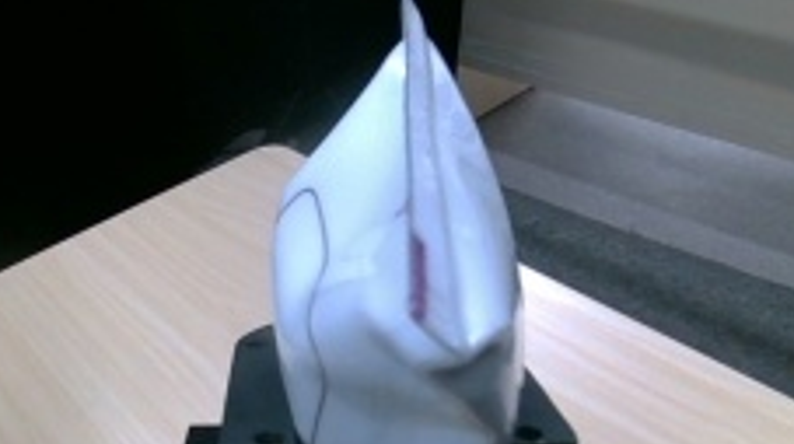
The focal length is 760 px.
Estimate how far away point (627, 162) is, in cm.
187.6
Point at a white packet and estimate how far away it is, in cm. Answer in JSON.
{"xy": [393, 249], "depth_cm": 7.0}
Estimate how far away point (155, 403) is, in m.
0.493
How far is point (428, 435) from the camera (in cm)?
7.4
